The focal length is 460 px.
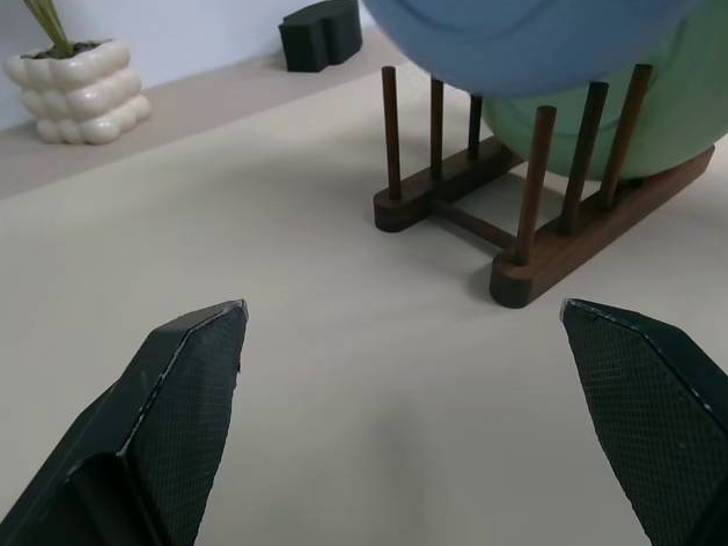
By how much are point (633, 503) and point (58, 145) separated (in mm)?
562

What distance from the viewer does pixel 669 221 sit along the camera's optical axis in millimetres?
272

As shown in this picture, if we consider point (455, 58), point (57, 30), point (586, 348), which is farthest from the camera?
point (57, 30)

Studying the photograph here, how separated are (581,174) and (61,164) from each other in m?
0.45

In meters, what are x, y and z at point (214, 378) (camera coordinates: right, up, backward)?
(-0.027, -0.019, -0.082)

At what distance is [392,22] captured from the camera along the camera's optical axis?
204 millimetres

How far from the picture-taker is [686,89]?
0.21m

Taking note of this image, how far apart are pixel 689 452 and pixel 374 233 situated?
231mm

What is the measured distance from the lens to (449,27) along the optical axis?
0.612 feet

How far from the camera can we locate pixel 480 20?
17.6cm

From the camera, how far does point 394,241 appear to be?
0.28 m

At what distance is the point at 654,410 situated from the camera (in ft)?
0.23

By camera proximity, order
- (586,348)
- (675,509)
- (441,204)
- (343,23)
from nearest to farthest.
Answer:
(675,509)
(586,348)
(441,204)
(343,23)

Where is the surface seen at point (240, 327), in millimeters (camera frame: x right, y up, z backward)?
(-27, -12, -100)

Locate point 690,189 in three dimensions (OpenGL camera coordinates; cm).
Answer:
(21.5, 5.5, -29.8)

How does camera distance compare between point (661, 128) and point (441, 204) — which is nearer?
point (661, 128)

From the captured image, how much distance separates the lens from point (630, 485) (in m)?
0.08

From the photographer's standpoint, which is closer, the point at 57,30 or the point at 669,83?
the point at 669,83

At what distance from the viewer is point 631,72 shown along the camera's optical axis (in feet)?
0.70

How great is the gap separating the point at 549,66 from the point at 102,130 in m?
0.44

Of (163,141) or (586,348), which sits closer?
(586,348)

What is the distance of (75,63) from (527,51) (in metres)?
0.43

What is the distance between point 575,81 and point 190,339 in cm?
18.5
